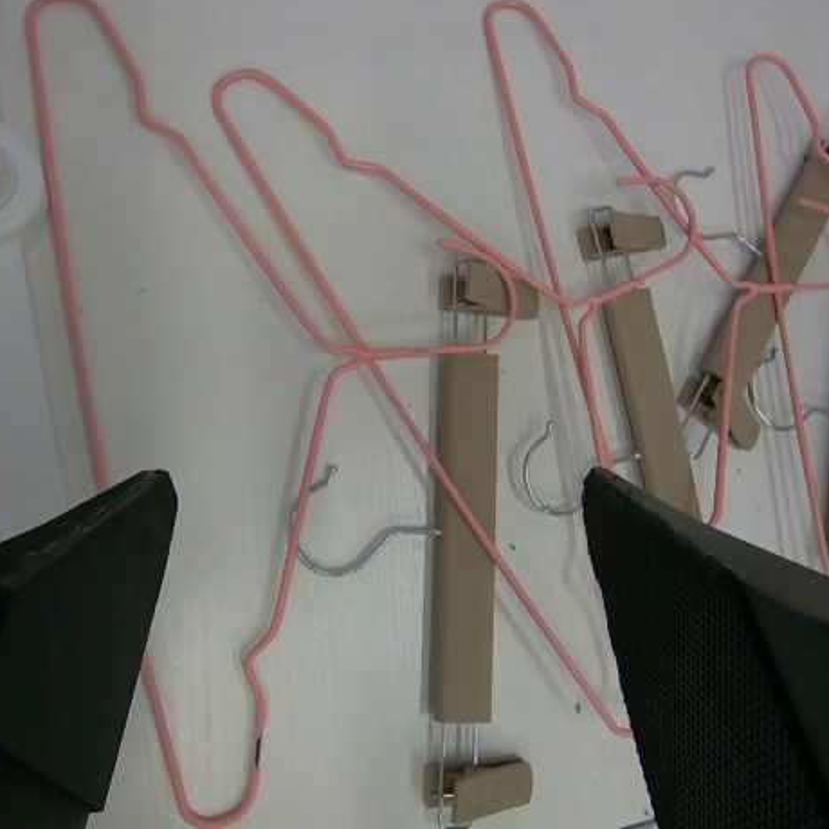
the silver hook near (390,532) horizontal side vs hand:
right
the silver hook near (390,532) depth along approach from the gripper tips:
0.10 metres
